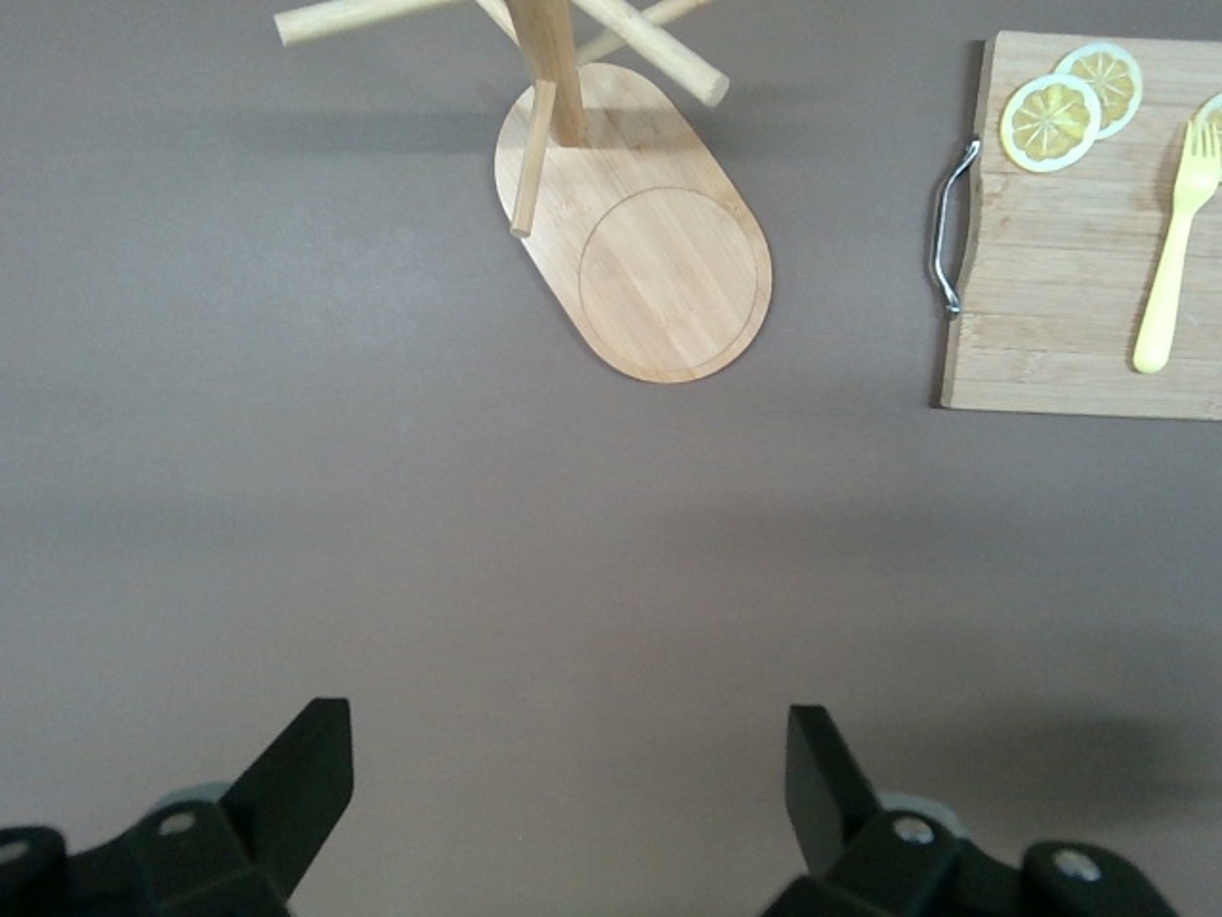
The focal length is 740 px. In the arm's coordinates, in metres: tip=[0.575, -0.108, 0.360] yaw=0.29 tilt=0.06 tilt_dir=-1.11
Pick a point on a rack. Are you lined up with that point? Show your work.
Rack: at (652, 268)
Where the gripper would land: (597, 480)
Offset right in the picture ≈ 0.040 m
Offset up in the picture ≈ 0.144 m
Picture right, in the arm's axes = (cos(yaw), sin(yaw)) = (cos(0.29), sin(0.29)) = (0.958, 0.286)
Picture up, in the arm's axes = (-sin(yaw), cos(yaw)) = (-0.286, 0.958)
Move = offset right × picture right + offset up × picture up = 0.040 × (0.958, 0.286) + 0.144 × (-0.286, 0.958) = (-0.003, 0.149) m
New position = tip + move = (0.575, -0.108) + (-0.003, 0.149) = (0.572, 0.041) m
Length of the move = √((-0.003)² + 0.149²) = 0.149 m
Lined up (within 0.02 m)? 0.149 ≥ 0.02, so no
